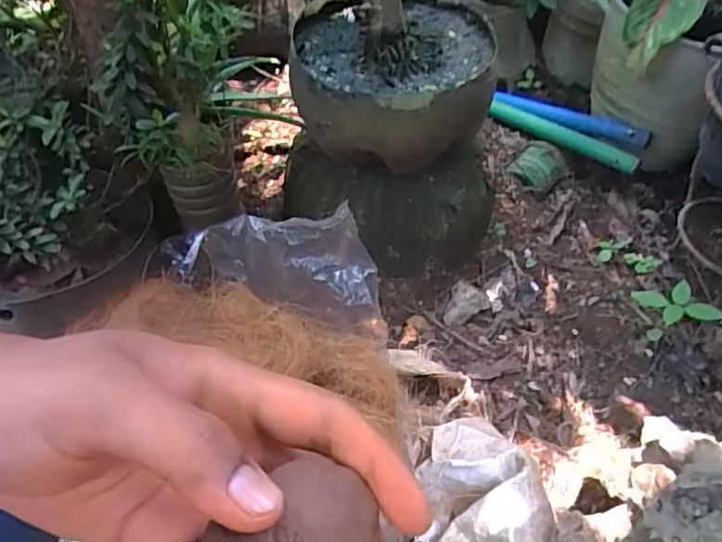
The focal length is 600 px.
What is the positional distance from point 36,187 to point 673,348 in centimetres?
79.2

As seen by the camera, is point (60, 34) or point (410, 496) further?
point (60, 34)

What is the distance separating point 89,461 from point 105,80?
48.6 centimetres

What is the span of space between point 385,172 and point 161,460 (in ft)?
1.993

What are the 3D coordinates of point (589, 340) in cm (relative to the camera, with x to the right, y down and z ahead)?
(29.9, 9.0, 79.0)

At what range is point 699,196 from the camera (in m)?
0.810

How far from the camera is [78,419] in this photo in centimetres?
15.6

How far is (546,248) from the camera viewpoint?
2.839 feet

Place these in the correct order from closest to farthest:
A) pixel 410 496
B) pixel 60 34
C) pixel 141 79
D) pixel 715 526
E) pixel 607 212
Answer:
pixel 410 496 < pixel 715 526 < pixel 141 79 < pixel 60 34 < pixel 607 212

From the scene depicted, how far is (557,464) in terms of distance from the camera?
2.261ft

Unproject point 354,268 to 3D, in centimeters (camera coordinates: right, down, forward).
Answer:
(-0.7, -0.3, 65.1)

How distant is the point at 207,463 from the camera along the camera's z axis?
0.158 m

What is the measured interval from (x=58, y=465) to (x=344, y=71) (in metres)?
0.586

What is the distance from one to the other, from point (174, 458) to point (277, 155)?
2.942 ft

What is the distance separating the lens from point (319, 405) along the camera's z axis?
7.43 inches

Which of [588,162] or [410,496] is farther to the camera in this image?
[588,162]

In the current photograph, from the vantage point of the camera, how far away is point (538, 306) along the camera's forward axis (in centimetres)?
82.7

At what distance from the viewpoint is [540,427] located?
2.336ft

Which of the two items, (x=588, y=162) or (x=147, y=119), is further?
(x=588, y=162)

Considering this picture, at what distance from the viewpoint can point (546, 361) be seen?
0.779 metres

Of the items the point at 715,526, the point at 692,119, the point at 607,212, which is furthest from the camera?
the point at 607,212

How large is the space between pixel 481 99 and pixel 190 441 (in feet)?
1.806

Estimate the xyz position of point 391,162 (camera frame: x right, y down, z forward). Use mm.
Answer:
(35, -127, 700)
